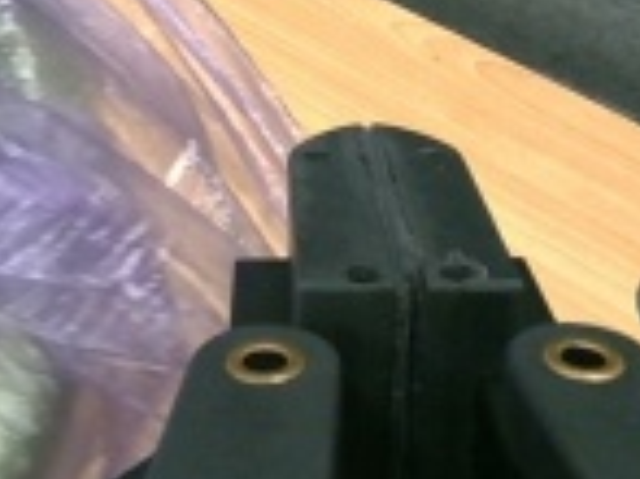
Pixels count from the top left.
more distant: the point at (624, 32) or the point at (420, 89) ... the point at (624, 32)
the point at (468, 23) minus the point at (498, 93) depth ... 45.0 inches
line length the point at (350, 93) to the point at (624, 32) ... 51.3 inches
the point at (498, 102) depth estimate ... 16.9 inches
